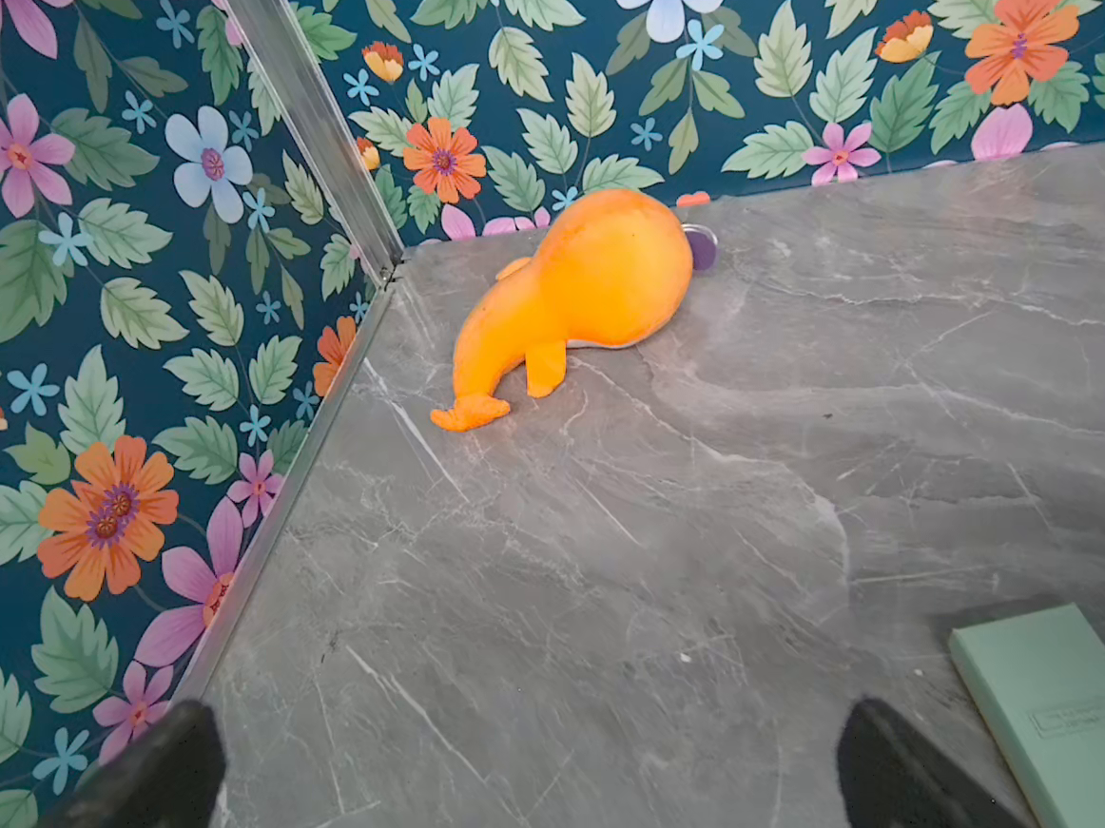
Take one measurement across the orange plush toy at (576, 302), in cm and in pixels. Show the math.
Real size ≈ 22.4 cm
Opposite edges: (444, 427), (672, 213)
Size in the image = √((672 - 444)² + (427 - 213)²) = 313 px
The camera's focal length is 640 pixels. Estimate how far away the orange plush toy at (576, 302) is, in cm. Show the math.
Distance = focal length · real size / size in the image = 640 · 22.4 / 313 = 45.8 cm
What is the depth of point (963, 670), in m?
0.284
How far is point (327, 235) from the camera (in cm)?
67.8
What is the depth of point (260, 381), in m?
0.571
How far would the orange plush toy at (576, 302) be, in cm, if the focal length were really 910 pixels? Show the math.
Distance = focal length · real size / size in the image = 910 · 22.4 / 313 = 65.1 cm
